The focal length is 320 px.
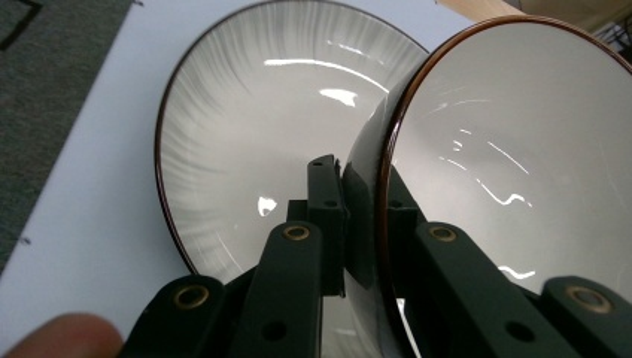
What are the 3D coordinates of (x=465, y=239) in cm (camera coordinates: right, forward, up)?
(3.3, 7.0, -1.3)

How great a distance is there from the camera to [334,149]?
0.571 feet

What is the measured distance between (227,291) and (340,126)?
0.435 ft

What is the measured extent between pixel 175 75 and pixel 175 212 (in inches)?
2.10

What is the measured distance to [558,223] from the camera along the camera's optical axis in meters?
0.132

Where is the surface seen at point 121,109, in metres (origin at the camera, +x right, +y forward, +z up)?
(-0.088, 0.145, 0.031)

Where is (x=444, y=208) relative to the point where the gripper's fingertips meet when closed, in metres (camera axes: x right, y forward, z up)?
(0.043, 0.022, -0.010)

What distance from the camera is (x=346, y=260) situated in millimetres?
87

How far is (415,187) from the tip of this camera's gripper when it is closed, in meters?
0.037

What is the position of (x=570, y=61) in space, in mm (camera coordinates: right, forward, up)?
(77, 98, 36)

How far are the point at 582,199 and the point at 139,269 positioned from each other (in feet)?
0.574

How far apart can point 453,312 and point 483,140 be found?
95 mm

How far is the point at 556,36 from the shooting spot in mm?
93

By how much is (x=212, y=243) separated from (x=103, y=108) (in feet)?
0.263

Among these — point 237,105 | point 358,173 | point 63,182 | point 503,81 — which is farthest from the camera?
point 237,105

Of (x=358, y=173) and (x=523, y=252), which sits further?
(x=523, y=252)

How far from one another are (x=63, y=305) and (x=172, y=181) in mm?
58

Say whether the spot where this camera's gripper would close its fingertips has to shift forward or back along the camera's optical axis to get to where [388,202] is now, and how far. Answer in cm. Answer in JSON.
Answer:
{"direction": "back", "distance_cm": 3.3}

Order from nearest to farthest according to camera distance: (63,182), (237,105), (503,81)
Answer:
(503,81), (63,182), (237,105)

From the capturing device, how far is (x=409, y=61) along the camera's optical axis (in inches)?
7.62

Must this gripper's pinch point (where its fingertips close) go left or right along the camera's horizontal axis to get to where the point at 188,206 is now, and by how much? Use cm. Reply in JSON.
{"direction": "left", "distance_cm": 5.8}

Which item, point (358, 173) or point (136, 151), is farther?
point (136, 151)

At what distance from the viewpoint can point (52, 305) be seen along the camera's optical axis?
0.370 feet

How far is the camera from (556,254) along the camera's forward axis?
133mm

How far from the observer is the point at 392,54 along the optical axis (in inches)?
7.57

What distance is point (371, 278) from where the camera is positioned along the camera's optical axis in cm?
7.4
